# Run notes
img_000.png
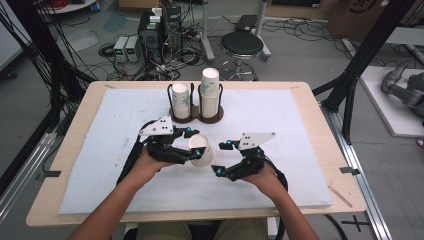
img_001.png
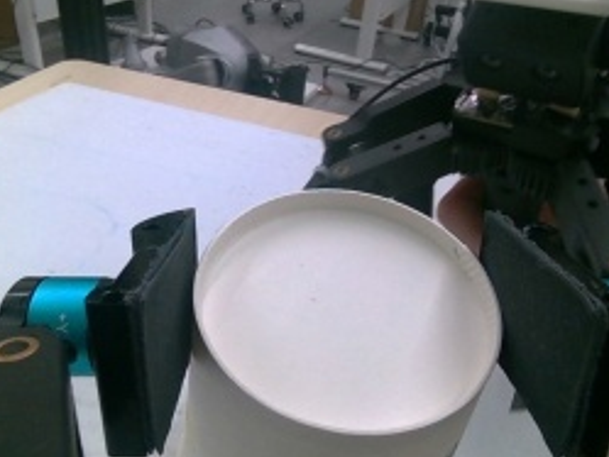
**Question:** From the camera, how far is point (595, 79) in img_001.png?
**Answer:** Relative to the camera, point (595, 79) in img_001.png sits at a depth of 18.3 centimeters.

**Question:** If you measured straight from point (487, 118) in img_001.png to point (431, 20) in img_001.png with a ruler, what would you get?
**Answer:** Measured point to point, point (487, 118) in img_001.png and point (431, 20) in img_001.png are 329.2 centimeters apart.

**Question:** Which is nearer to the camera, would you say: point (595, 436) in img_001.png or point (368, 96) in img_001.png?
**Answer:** Of point (368, 96) in img_001.png and point (595, 436) in img_001.png, the one nearer the lens is point (595, 436) in img_001.png.

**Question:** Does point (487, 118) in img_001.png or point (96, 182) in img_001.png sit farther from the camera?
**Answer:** Of the two, point (487, 118) in img_001.png and point (96, 182) in img_001.png, the farther is point (96, 182) in img_001.png.

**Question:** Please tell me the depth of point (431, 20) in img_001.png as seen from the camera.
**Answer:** Looking through the camera, point (431, 20) in img_001.png is about 319.1 centimeters away.

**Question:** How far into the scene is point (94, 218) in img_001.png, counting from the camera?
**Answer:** The range from the camera to point (94, 218) in img_001.png is 37.7 centimeters.

